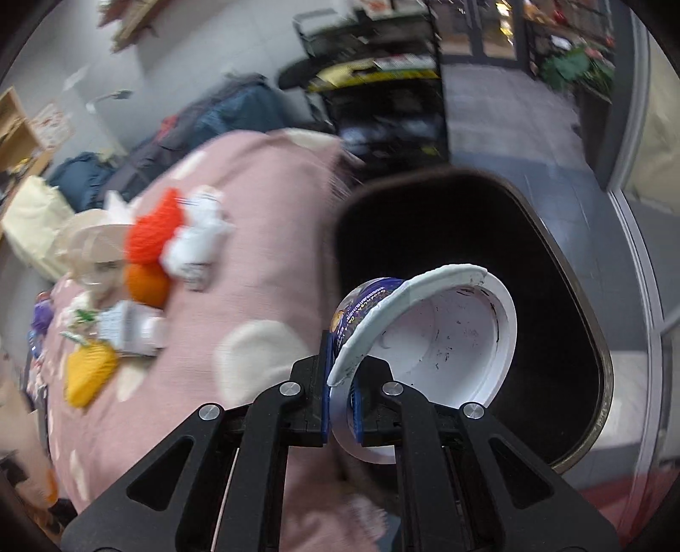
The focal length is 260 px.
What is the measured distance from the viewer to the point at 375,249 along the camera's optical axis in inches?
12.33

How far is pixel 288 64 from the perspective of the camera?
945mm

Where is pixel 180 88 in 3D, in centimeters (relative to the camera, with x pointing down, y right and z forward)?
(-122.0, -104.6, 113.9)

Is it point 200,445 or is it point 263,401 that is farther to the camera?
point 263,401

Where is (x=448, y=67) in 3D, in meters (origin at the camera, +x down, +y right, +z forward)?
(-2.948, 1.532, 2.605)

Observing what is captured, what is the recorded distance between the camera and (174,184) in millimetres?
311

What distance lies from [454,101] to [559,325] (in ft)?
8.552

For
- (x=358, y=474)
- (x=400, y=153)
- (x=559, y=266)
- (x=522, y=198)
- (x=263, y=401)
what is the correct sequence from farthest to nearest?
1. (x=400, y=153)
2. (x=522, y=198)
3. (x=559, y=266)
4. (x=358, y=474)
5. (x=263, y=401)

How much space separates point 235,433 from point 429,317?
4.34 inches

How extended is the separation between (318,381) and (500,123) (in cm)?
232.6

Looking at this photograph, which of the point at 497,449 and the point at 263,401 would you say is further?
the point at 263,401

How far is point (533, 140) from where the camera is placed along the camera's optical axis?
4.397 feet

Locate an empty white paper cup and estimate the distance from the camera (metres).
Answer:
[438, 344], 0.136 metres

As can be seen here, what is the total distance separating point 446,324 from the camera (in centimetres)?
13.1

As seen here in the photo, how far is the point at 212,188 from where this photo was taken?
24.6cm

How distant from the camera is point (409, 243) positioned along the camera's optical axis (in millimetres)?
323

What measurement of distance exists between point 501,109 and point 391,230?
2438 mm

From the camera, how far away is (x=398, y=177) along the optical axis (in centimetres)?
26.1

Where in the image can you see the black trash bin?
(489, 263)
